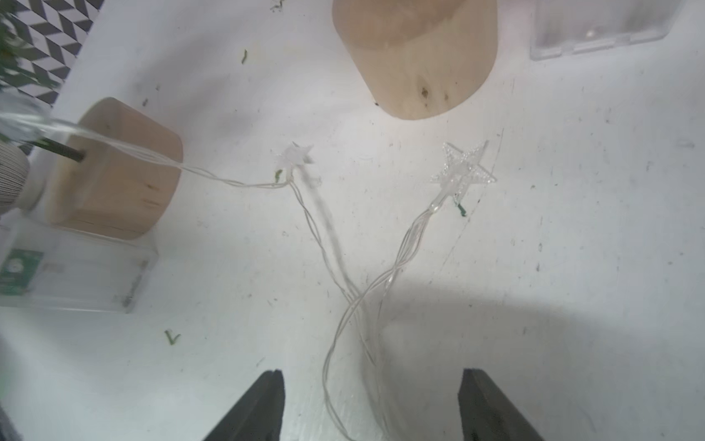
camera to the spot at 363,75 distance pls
15.2 cm.
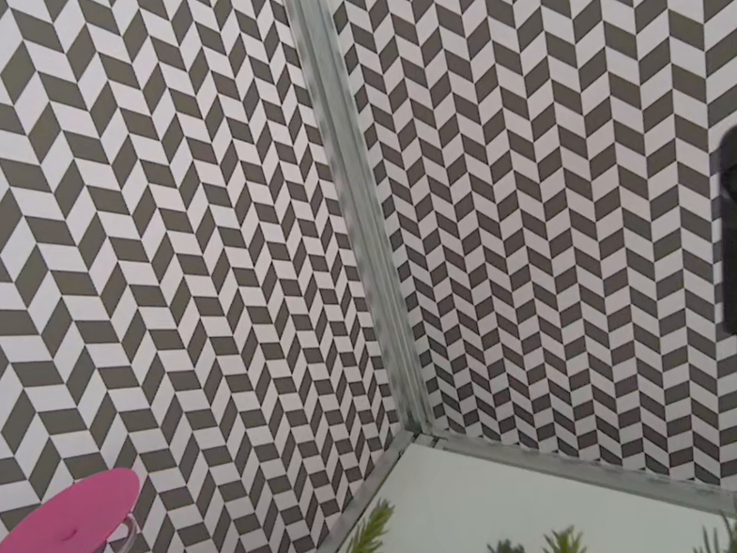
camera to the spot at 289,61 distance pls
65.6 cm.
